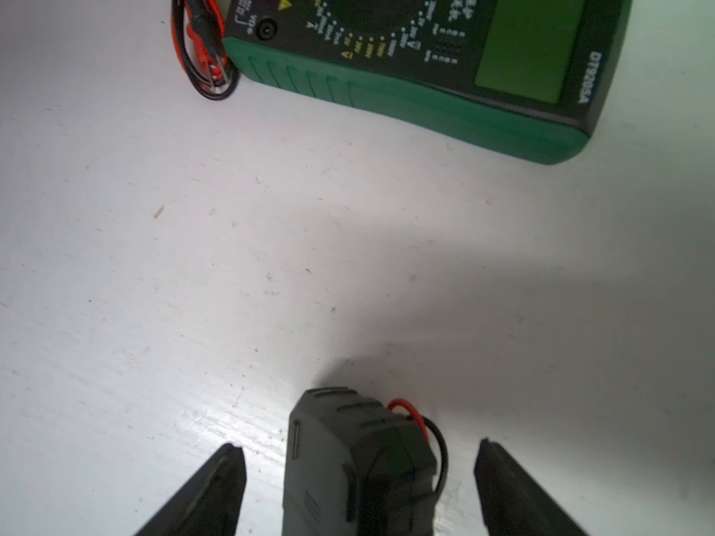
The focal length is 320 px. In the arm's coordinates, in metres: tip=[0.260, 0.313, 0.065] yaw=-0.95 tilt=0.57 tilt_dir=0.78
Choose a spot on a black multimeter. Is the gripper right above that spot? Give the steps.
Black multimeter: pixel (358, 477)
Going straight down, the gripper lands at: (359, 459)
Offset right in the picture ≈ 0.000 m
Offset up in the picture ≈ -0.004 m
Picture right, in the arm's axes = (cos(yaw), sin(yaw)) = (cos(-0.95), sin(-0.95)) = (0.582, -0.813)
Picture up, in the arm's axes = (-sin(yaw), cos(yaw)) = (0.813, 0.582)
Move = offset right × picture right + offset up × picture up = 0.000 × (0.582, -0.813) + (-0.004) × (0.813, 0.582) = (-0.003, -0.002) m
Goal = tip + move = (0.260, 0.313) + (-0.003, -0.002) = (0.257, 0.311) m
Length of the move = √((-0.003)² + (-0.002)²) = 0.004 m
Lined up (within 0.02 m)? 0.004 < 0.02, so yes
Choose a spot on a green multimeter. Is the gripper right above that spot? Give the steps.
Green multimeter: pixel (417, 73)
Going straight down, the gripper lands at: (359, 459)
Offset right in the picture ≈ 0.020 m
Offset up in the picture ≈ 0.133 m
Picture right, in the arm's axes = (cos(yaw), sin(yaw)) = (cos(-0.95), sin(-0.95)) = (0.582, -0.813)
Picture up, in the arm's axes = (-sin(yaw), cos(yaw)) = (0.813, 0.582)
Move = offset right × picture right + offset up × picture up = 0.020 × (0.582, -0.813) + 0.133 × (0.813, 0.582) = (0.120, 0.061) m
Goal = tip + move = (0.260, 0.313) + (0.120, 0.061) = (0.380, 0.374) m
Length of the move = √(0.120² + 0.061²) = 0.135 m
Lined up (within 0.02 m)? 0.135 ≥ 0.02, so no
